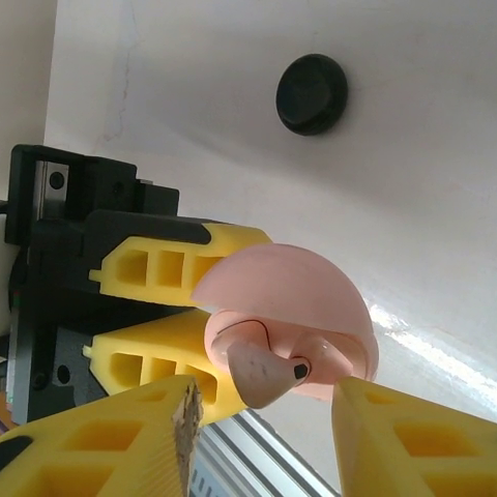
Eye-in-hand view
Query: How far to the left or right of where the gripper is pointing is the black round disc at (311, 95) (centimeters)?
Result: 2.8 centimeters to the right
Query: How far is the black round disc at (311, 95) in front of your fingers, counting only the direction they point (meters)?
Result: Roughly 0.196 meters
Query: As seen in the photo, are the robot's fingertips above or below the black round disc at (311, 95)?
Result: Below
